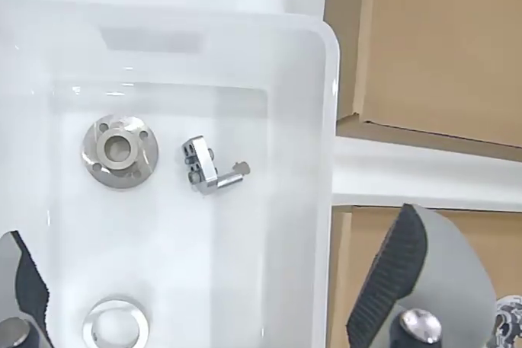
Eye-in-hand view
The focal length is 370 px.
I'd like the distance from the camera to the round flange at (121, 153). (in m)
Its depth is about 0.277 m.
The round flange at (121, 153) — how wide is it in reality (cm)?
Somewhere near 5.7 cm.
